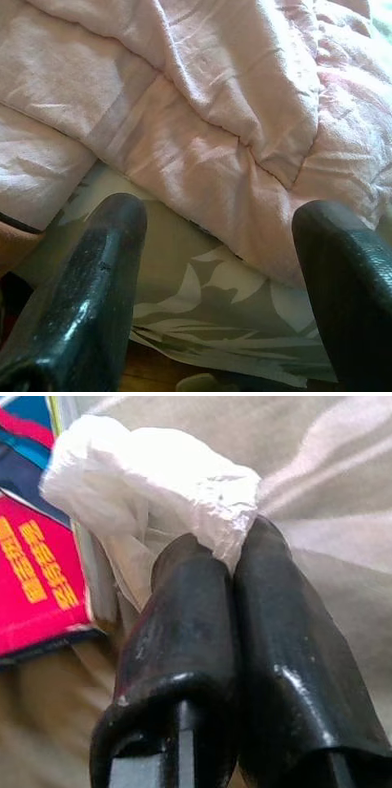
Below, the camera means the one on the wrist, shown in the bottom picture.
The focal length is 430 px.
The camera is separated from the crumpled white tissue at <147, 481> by 8.3 cm.
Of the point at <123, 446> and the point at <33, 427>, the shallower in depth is the point at <123, 446>.
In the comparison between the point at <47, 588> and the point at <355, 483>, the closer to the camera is the point at <355, 483>.
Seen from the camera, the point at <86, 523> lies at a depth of 10.4 cm.
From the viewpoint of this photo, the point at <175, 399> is 10.6 cm away.
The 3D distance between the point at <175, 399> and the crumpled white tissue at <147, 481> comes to 3.5 cm.
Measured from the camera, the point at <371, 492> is 9.2 cm away.
